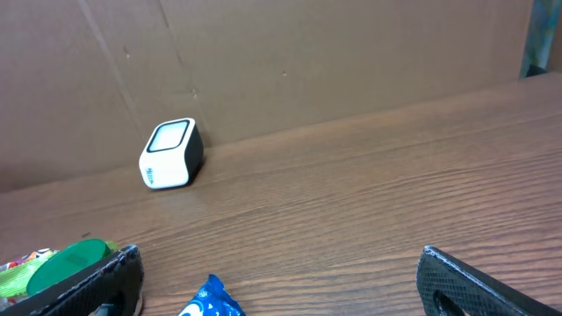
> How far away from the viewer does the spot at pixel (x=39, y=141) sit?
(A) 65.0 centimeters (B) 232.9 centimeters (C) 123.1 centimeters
A
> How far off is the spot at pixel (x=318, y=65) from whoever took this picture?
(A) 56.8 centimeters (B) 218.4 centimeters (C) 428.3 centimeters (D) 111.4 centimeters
A
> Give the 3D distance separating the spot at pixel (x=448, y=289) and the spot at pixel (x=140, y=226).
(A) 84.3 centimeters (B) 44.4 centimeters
B
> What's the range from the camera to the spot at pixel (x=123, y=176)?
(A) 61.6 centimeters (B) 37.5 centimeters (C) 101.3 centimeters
A
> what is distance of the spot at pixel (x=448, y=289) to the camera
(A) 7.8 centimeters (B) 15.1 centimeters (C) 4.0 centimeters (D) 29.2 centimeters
A
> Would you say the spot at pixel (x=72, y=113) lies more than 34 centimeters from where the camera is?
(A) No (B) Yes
B
